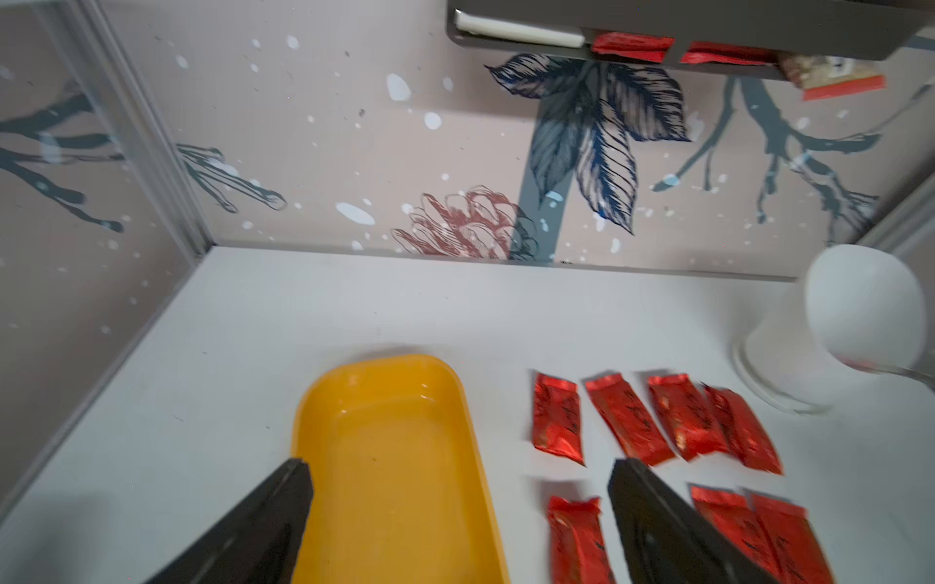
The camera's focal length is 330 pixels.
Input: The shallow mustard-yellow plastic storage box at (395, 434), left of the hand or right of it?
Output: left
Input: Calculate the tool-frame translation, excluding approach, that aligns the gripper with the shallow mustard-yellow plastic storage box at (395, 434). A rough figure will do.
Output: left 75mm; down 216mm
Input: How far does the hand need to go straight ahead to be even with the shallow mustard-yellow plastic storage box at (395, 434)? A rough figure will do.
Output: 194mm
